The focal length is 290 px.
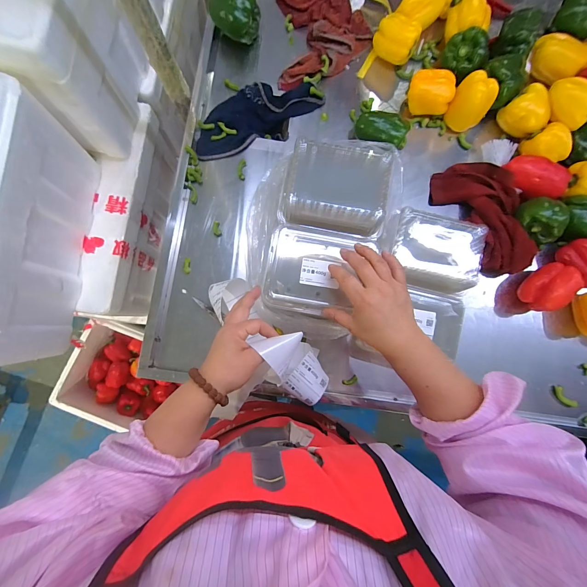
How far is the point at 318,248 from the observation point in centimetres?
45.7

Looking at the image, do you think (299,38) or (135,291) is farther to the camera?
(135,291)

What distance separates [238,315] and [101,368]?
3.236ft

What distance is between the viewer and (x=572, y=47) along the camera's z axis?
56.9cm

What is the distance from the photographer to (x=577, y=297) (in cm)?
56.5

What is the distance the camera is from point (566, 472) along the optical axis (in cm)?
26.9

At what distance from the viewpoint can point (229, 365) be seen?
0.36 meters

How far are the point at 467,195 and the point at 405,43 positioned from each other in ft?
1.07

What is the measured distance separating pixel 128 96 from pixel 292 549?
84.7 cm

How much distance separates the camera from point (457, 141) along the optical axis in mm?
609

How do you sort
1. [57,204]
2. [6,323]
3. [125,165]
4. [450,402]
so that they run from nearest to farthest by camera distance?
1. [450,402]
2. [6,323]
3. [57,204]
4. [125,165]

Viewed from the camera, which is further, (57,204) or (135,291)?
(135,291)

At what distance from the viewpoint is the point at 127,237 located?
2.254 feet

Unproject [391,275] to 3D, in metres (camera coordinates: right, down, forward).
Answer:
(0.130, -0.024, 0.388)

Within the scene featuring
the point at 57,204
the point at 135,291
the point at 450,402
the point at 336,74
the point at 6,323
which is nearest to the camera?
the point at 450,402

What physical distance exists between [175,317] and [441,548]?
0.49 m

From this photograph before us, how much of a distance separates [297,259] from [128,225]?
1.537 ft

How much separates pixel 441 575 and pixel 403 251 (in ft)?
1.36

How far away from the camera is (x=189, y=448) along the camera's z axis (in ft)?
1.10

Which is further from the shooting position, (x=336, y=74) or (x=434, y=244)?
(x=336, y=74)

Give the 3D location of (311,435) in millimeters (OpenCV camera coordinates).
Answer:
(26, 211, 433)

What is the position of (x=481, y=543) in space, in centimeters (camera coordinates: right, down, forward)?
(13.7, 18.2, 21.3)

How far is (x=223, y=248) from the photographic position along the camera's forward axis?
570mm
